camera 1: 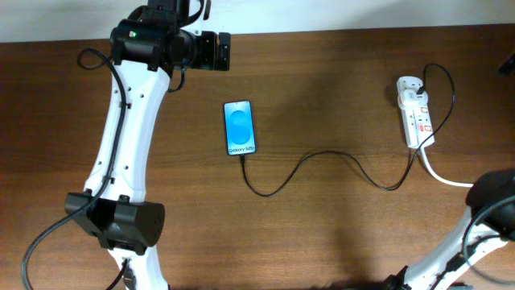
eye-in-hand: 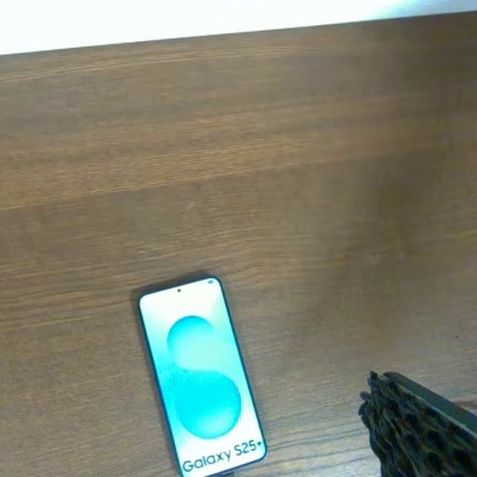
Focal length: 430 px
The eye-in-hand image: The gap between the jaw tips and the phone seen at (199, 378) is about 280 mm.
